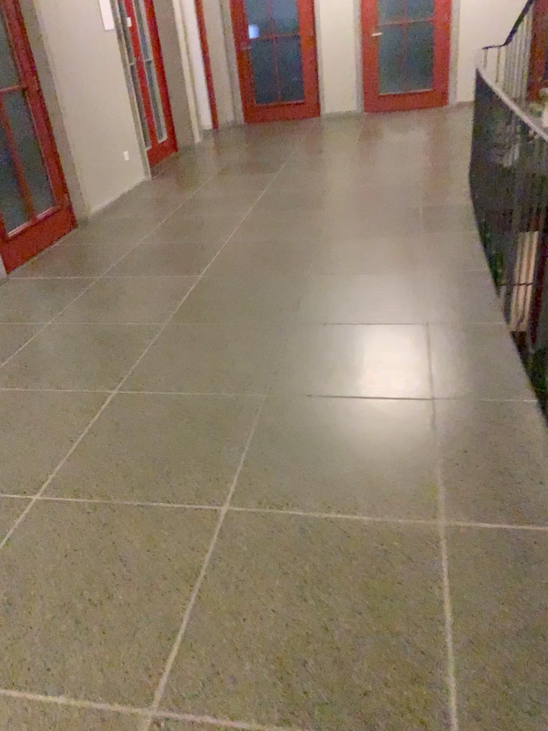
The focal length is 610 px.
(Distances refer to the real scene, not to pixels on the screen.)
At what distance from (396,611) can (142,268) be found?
3032mm

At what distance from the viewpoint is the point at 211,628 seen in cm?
160

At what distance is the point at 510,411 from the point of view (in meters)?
2.28

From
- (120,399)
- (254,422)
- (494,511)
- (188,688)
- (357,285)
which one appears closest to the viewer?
(188,688)

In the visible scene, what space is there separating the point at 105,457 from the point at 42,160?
9.98 feet

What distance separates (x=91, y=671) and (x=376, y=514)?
0.92 metres

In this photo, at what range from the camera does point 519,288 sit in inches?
112

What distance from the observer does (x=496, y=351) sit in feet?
8.80

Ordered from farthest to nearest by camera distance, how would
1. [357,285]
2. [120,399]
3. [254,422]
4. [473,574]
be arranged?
[357,285] > [120,399] > [254,422] > [473,574]

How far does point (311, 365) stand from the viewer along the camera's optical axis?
2736 mm

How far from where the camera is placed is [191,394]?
2.63 metres

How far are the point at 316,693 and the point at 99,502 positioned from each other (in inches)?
39.2

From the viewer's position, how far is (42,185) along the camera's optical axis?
4512 millimetres

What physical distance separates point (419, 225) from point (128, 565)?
325 cm

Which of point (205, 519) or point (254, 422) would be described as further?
point (254, 422)

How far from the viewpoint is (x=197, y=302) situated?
3.48m

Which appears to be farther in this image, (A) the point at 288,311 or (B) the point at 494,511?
(A) the point at 288,311

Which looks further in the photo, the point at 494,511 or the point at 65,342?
the point at 65,342

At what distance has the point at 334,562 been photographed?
1.75m

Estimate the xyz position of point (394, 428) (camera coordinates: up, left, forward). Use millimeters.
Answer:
(-265, -455, 2279)

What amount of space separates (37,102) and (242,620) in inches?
161

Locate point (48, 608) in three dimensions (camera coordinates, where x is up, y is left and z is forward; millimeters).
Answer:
(-705, 631, 1709)

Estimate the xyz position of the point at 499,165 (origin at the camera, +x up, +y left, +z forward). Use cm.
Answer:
(92, -109, 292)
